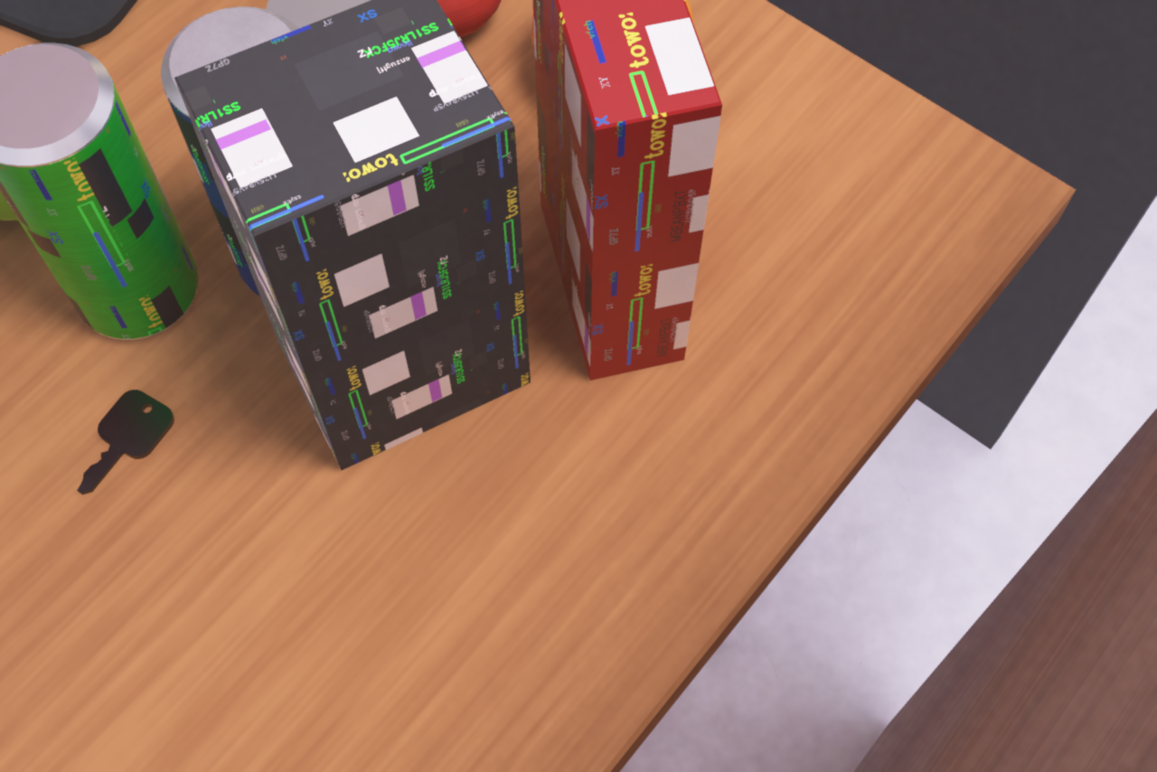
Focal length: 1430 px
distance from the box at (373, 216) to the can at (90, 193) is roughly 132mm
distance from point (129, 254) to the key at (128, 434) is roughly 78mm
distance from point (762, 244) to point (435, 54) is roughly 222mm
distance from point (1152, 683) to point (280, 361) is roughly 451mm
